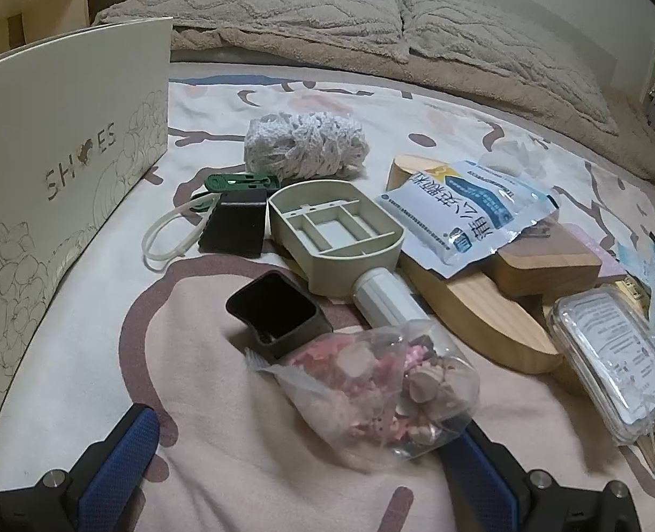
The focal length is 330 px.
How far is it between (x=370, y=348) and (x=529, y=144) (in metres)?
0.362

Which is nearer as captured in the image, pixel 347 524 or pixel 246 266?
pixel 347 524

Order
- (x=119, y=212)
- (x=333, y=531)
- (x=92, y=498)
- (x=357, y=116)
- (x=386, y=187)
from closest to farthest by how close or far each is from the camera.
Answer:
(x=92, y=498) → (x=333, y=531) → (x=119, y=212) → (x=386, y=187) → (x=357, y=116)

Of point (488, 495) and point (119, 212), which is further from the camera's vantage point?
point (119, 212)

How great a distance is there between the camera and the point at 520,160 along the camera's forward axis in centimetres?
21.4

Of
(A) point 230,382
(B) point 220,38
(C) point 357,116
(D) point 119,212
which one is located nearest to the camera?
(A) point 230,382

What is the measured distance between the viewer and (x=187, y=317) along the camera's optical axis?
118 millimetres

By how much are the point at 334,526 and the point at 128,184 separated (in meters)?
0.217

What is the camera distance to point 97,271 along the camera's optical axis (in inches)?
5.22

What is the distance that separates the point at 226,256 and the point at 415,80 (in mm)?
649

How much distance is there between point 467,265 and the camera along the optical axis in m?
0.134

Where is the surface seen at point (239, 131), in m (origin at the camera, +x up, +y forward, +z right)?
(0.117, 0.258, -0.071)

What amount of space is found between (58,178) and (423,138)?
0.927 ft

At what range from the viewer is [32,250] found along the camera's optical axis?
0.320ft

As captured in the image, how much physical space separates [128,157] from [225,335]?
5.64 inches

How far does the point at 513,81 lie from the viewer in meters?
0.611

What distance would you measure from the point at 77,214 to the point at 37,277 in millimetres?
41

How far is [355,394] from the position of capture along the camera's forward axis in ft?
0.274

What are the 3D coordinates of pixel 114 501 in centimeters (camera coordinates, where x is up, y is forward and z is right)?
(-5.9, 5.5, -5.4)

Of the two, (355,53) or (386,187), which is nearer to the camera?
(386,187)

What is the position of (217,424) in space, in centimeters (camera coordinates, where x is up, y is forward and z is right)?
(-4.9, 9.0, -3.4)

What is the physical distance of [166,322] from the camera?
0.379 ft

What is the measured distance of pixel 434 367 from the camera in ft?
0.291
